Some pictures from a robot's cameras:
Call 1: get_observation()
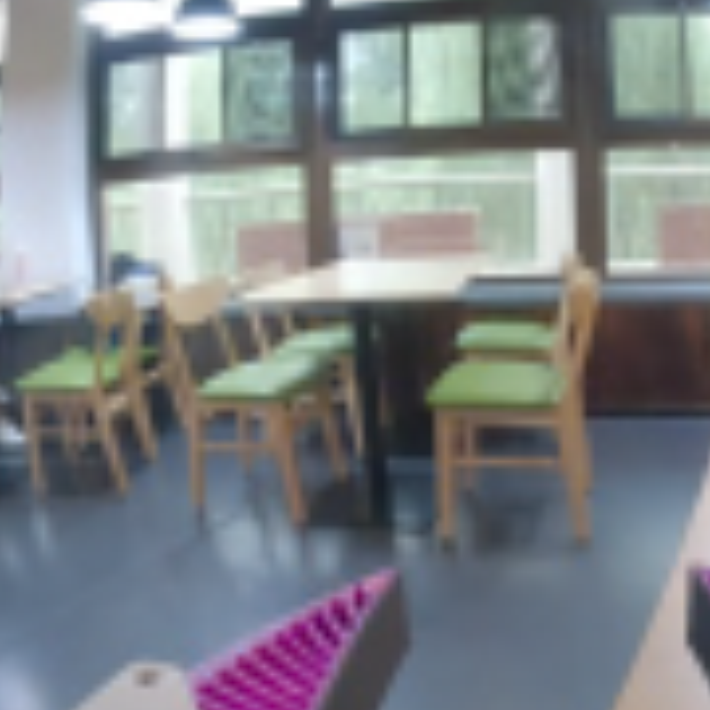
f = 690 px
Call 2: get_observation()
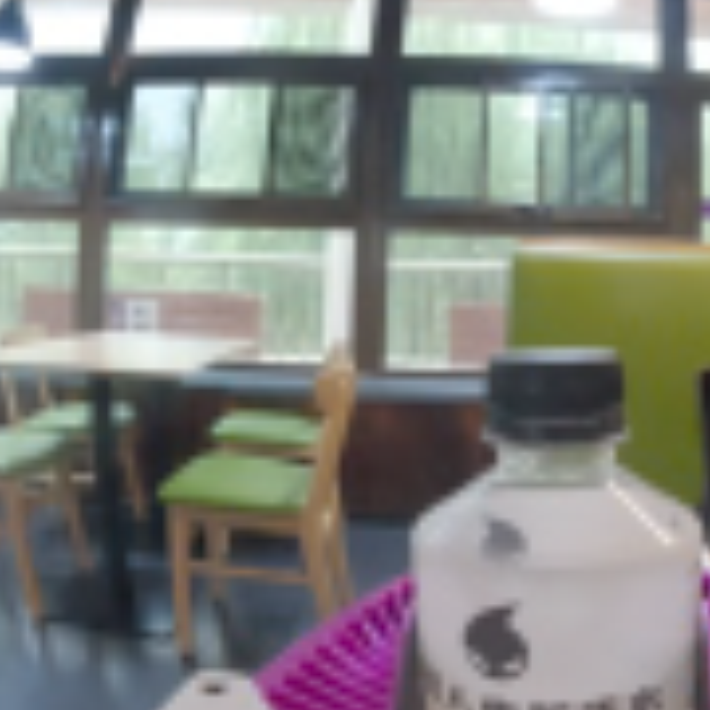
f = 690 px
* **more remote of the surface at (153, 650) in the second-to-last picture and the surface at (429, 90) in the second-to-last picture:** the surface at (429, 90) in the second-to-last picture
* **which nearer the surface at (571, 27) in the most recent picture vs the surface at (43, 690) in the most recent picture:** the surface at (43, 690) in the most recent picture
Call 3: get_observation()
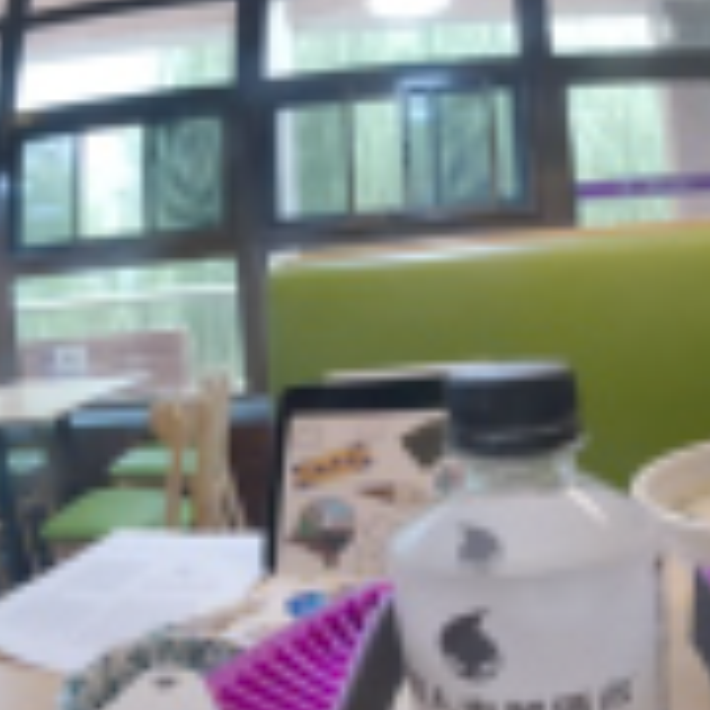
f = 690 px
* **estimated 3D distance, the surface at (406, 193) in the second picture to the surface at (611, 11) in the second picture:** 131 centimetres
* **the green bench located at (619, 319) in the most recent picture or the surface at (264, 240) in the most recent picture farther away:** the surface at (264, 240) in the most recent picture
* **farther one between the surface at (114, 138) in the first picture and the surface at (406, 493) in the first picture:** the surface at (114, 138) in the first picture
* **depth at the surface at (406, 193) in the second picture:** 301 centimetres
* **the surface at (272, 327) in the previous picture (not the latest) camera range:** 315 centimetres
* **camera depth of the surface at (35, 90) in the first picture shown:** 313 centimetres
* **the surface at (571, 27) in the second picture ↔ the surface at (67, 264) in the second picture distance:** 264 centimetres
